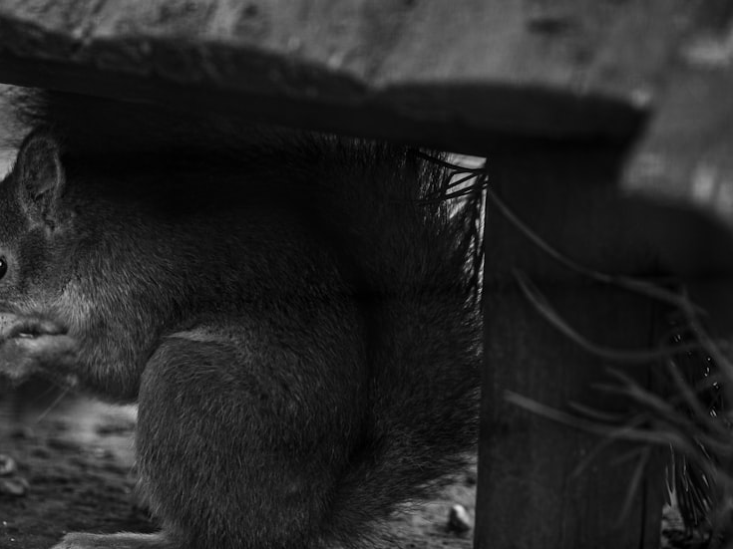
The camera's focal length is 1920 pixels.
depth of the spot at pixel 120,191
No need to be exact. 73 cm
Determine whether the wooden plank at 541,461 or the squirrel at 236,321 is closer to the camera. the wooden plank
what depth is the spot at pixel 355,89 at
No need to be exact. 50 cm
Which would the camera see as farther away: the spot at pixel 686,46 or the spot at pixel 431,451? the spot at pixel 431,451
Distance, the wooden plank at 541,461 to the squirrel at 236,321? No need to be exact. 15 cm
